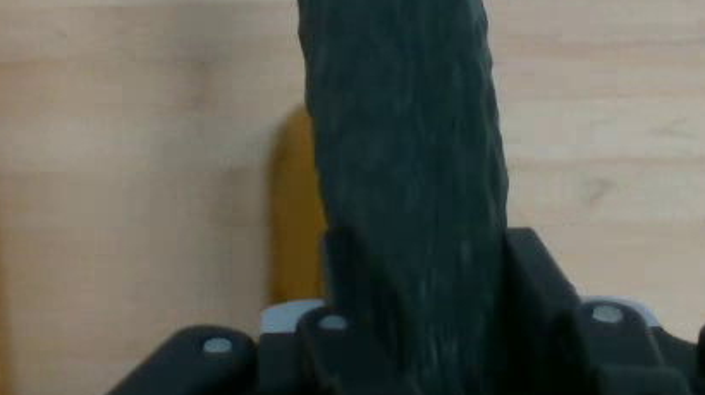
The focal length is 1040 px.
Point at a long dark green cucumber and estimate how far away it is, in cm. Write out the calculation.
Location: (391, 30)
Edges: (310, 113), (492, 86)
Size in pixels = √((492 − 310)² + (113 − 86)²) = 184 px
Real size ≈ 3.3 cm
Distance = focal length × real size / size in pixels = 1040 × 3.3 / 184 = 18.7 cm
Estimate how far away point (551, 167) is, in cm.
36.6
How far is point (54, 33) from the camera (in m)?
0.414
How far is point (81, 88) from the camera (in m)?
0.400
